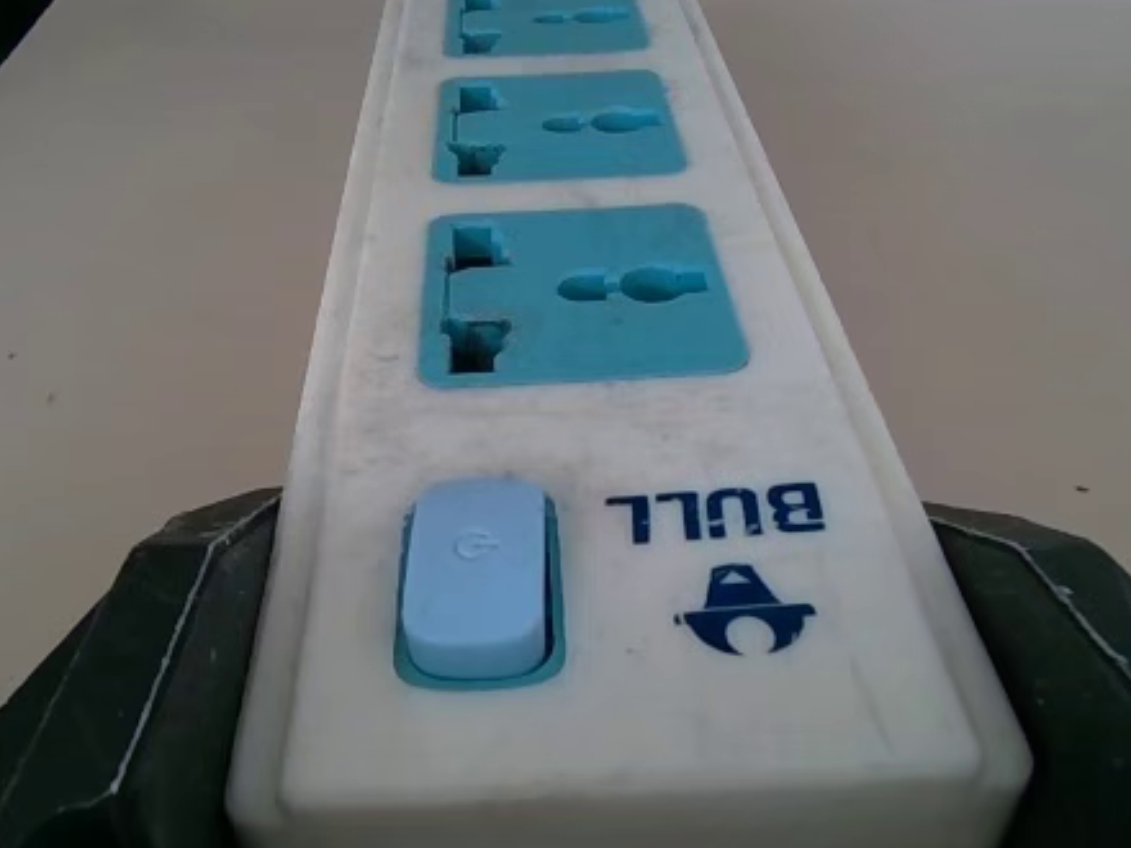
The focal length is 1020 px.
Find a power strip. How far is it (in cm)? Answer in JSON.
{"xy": [620, 679], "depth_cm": 7.4}
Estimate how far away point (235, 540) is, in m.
0.082
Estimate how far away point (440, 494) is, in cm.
8.2
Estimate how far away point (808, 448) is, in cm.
8.9
